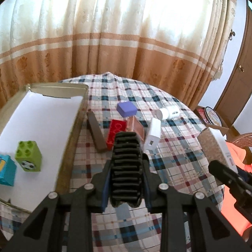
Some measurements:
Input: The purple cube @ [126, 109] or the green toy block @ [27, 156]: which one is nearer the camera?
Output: green toy block
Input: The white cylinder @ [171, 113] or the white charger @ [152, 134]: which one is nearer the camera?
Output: white charger
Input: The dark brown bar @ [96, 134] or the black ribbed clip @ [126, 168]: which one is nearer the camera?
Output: black ribbed clip
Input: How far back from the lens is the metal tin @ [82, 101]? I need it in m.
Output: 0.218
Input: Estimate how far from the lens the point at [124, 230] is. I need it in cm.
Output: 11.3
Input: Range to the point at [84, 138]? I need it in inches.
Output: 8.7
